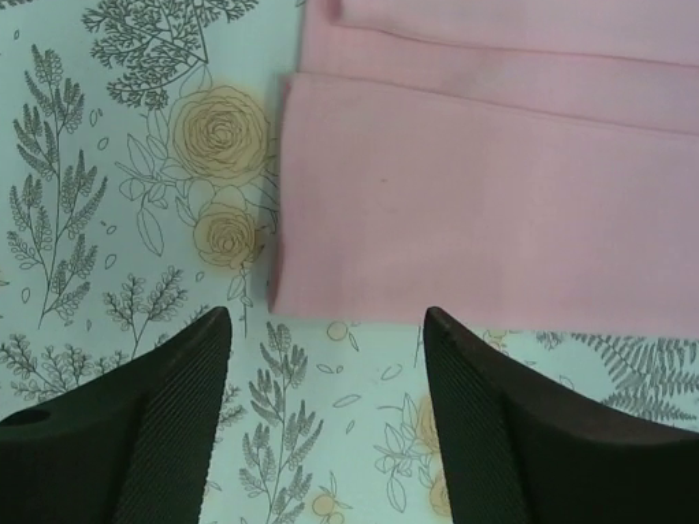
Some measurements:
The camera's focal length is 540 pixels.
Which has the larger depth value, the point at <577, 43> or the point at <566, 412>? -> point at <577, 43>
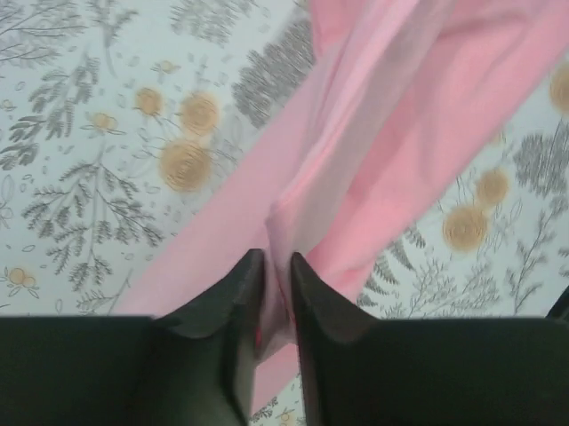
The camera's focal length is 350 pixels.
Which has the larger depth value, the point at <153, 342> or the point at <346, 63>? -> point at <346, 63>
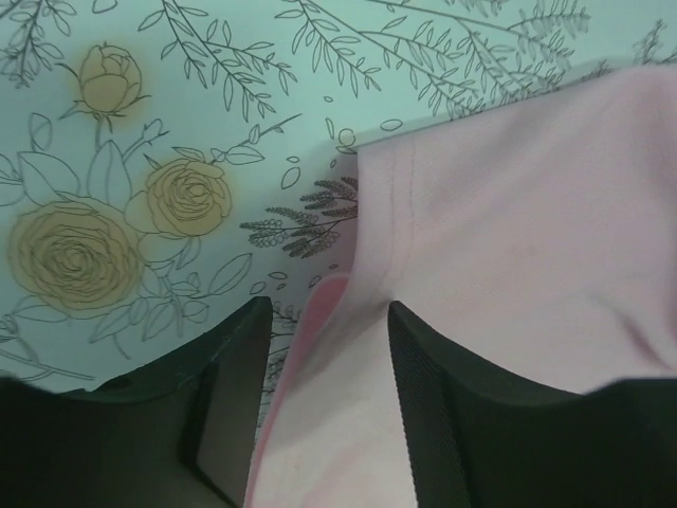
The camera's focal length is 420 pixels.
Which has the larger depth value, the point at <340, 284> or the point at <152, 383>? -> point at <340, 284>
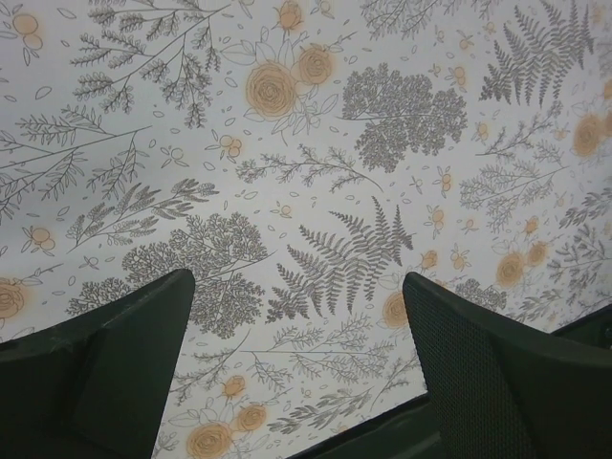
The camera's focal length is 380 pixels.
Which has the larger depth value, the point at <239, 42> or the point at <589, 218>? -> point at <589, 218>
